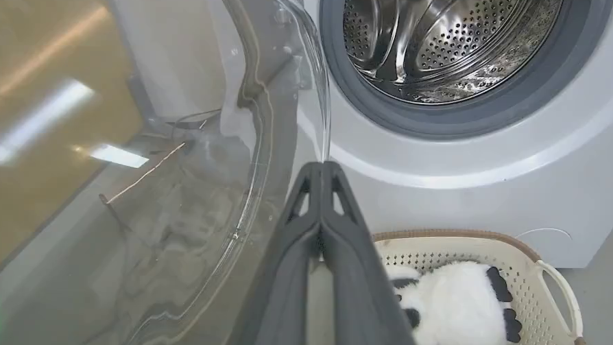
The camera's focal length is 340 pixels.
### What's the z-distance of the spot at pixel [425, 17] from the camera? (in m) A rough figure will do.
0.70

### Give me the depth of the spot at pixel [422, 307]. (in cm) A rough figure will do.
50

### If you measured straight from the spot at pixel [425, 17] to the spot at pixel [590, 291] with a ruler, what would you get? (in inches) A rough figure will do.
25

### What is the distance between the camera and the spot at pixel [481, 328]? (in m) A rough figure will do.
0.47

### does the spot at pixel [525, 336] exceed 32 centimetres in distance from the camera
yep

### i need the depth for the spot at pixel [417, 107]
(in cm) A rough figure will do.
48

